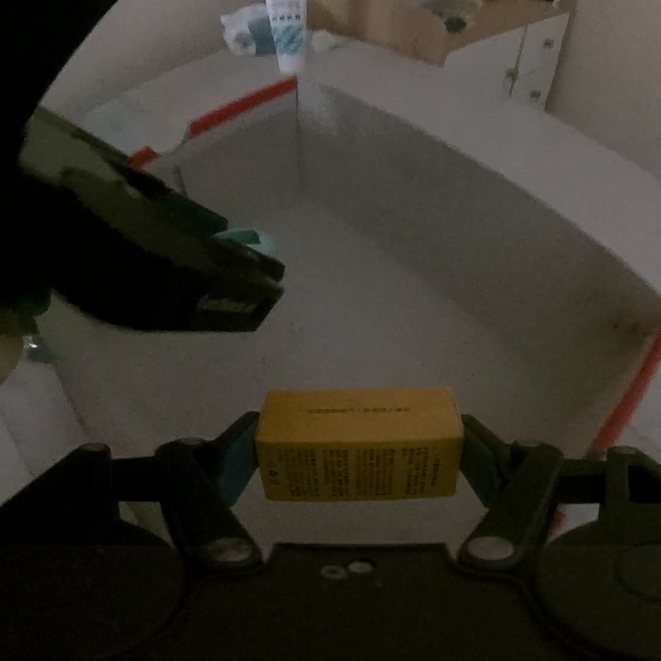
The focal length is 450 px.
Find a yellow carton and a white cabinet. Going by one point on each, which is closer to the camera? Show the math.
Yellow carton: pixel (360, 441), depth ≈ 12.0 cm
White cabinet: pixel (539, 52), depth ≈ 74.9 cm
Comparison: 12.0 < 74.9
Answer: yellow carton
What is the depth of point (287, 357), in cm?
27.1
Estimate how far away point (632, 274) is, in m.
0.18
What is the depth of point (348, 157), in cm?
28.7
